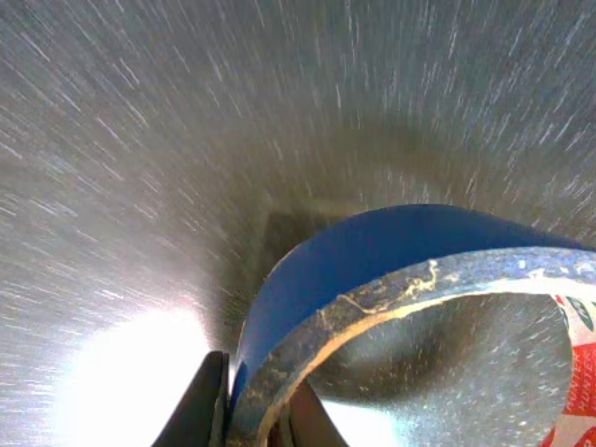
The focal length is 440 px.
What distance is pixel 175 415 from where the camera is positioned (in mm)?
70

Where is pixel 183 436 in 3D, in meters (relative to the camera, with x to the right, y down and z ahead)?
(-0.017, 0.032, 0.064)

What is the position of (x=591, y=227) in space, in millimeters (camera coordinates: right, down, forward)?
(90, 1, 146)

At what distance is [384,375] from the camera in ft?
0.425

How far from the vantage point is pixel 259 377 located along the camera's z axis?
0.219 ft

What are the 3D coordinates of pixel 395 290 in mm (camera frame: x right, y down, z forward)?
(14, 10, 65)

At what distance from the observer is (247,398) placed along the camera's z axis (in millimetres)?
68

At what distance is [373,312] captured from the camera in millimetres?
66

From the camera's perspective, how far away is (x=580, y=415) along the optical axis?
0.111 m

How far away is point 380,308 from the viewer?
2.58 inches

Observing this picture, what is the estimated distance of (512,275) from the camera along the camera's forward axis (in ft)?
0.216

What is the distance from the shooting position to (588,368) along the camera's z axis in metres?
0.110
